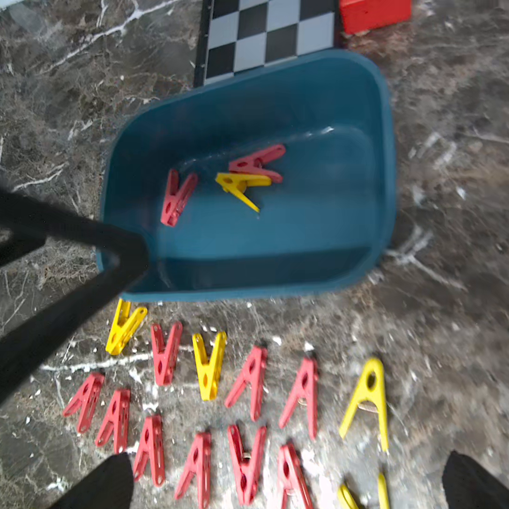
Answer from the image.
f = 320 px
[request] If the arm was aimed at the red clothespin located at (89, 391) but stopped at the end yellow clothespin located at (207, 364), on which side of its target did it miss, left or right?
[reply] right
[request] If the gripper moved sideways into the red clothespin located at (89, 391), which side of the gripper, left or right, would trail behind the contact, as the camera sees it?
[reply] right
